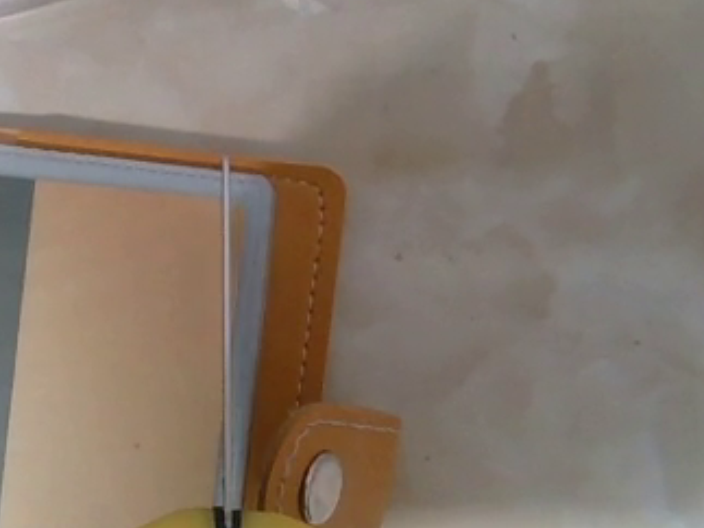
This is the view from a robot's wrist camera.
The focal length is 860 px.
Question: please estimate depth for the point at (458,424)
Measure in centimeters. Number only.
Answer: 15.5

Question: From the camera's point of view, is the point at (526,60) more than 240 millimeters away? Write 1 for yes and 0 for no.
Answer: 0

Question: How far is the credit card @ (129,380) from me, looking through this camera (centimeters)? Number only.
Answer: 14.4

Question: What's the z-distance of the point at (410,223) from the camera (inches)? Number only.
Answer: 6.1

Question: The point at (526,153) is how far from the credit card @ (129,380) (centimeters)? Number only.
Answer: 8.0

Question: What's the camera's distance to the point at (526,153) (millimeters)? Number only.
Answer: 156

